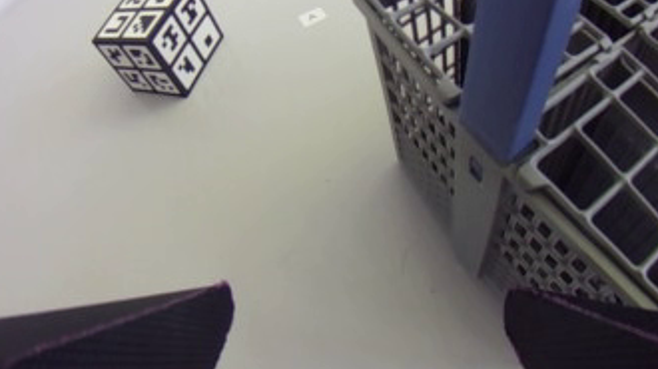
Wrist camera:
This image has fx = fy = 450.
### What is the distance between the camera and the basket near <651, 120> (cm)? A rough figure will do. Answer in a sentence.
The z-distance from the camera to the basket near <651, 120> is 11 centimetres.

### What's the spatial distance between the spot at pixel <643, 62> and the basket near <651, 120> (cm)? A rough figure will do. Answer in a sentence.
The direct distance between the spot at pixel <643, 62> and the basket near <651, 120> works out to 2 centimetres.

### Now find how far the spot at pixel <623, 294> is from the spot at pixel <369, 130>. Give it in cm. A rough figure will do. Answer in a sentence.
The vector from the spot at pixel <369, 130> to the spot at pixel <623, 294> has a length of 19 centimetres.

